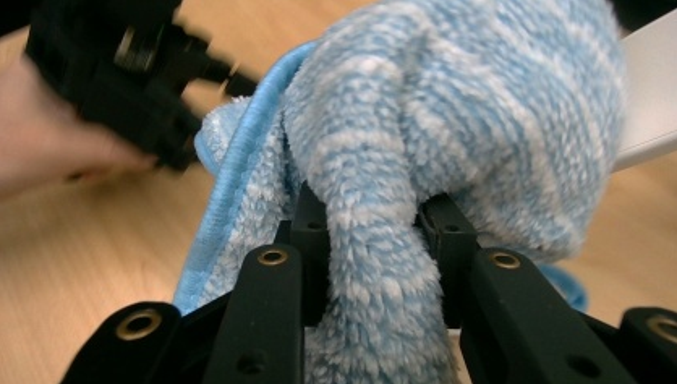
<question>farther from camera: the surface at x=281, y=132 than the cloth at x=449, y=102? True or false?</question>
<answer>True.</answer>
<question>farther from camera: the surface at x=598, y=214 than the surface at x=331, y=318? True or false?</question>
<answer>True.</answer>
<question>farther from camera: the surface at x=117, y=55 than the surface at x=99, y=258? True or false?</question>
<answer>False.</answer>
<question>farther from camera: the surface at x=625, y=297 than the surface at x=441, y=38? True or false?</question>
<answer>True.</answer>
